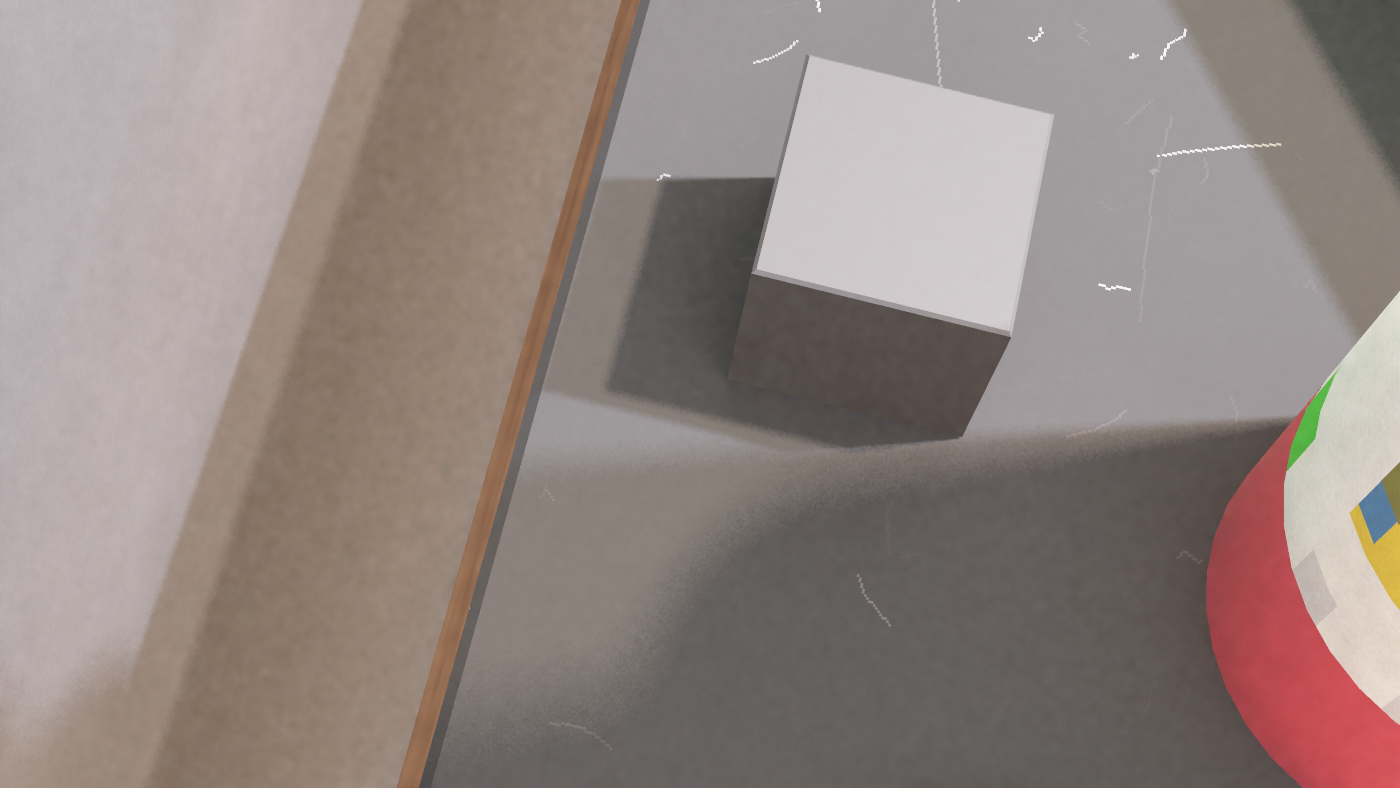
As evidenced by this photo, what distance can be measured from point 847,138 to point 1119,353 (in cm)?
6.9

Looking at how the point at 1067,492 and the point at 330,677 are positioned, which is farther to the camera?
the point at 330,677

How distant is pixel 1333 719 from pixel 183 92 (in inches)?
8.50

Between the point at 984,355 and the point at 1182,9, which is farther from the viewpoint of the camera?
the point at 1182,9

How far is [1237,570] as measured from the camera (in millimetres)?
350

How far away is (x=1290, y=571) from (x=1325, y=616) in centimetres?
1.0

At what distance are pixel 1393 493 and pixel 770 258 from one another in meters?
0.099

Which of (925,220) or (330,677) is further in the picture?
(330,677)

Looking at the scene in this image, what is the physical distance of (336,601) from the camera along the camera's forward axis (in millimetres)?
685

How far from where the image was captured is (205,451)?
18.23 inches

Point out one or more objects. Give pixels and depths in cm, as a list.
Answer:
- block [892,246]: 34.1 cm

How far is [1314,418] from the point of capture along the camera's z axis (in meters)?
0.325

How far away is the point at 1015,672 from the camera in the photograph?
35.8 centimetres

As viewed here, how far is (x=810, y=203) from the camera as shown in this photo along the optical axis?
1.126ft

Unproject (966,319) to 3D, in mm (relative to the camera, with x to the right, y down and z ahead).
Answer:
(41, -11, 337)

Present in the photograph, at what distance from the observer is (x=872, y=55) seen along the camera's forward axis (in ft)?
1.323

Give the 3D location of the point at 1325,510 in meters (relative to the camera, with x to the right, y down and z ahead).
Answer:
(0.088, 0.016, 0.312)

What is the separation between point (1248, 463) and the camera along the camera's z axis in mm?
376
